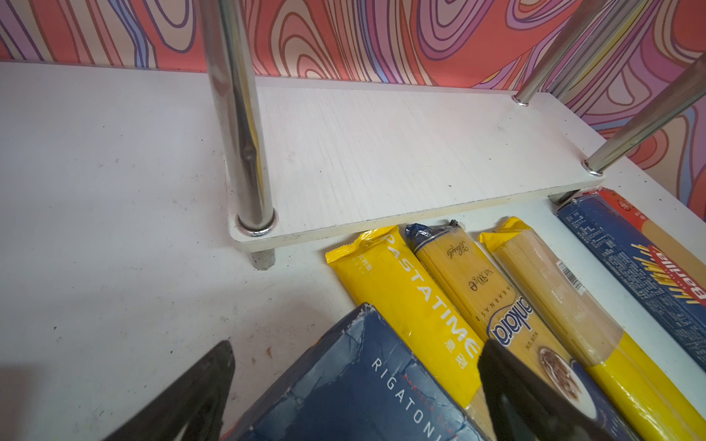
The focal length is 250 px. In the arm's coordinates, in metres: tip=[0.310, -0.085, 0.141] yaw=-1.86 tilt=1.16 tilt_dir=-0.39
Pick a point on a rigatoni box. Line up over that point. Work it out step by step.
Rigatoni box: at (363, 393)
Where the gripper would land: (329, 383)
Gap right in the image ~ 0.020 m
Gap up in the image ~ -0.004 m
Image right, in the arm's axes = (cos(yaw), sin(yaw)) = (cos(-1.86), sin(-1.86)) = (-0.285, -0.958)
Image up, in the arm's axes = (-sin(yaw), cos(yaw)) = (0.958, -0.285)
Move = gap right * image right + gap up * image up = 0.020 * (-0.285, -0.958) + (-0.004) * (0.958, -0.285) = (-0.010, -0.018) m
Goal = tip + move = (0.310, -0.085) + (-0.010, -0.018) = (0.300, -0.103) m
Distance to move = sqrt((-0.010)**2 + (-0.018)**2) = 0.021 m
Already lined up (within 0.02 m)? 0.021 >= 0.02, so no
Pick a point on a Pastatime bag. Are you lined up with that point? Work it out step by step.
Pastatime bag: at (401, 298)
Where the gripper would land: (329, 383)
Gap right in the image ~ 0.068 m
Gap up in the image ~ 0.067 m
Image right, in the arm's axes = (cos(yaw), sin(yaw)) = (cos(-1.86), sin(-1.86)) = (-0.285, -0.958)
Image up, in the arm's axes = (-sin(yaw), cos(yaw)) = (0.958, -0.285)
Move = gap right * image right + gap up * image up = 0.068 * (-0.285, -0.958) + 0.067 * (0.958, -0.285) = (0.045, -0.084) m
Goal = tip + move = (0.310, -0.085) + (0.045, -0.084) = (0.355, -0.169) m
Distance to move = sqrt(0.045**2 + (-0.084)**2) = 0.095 m
Lined up (within 0.02 m)? 0.095 >= 0.02, so no
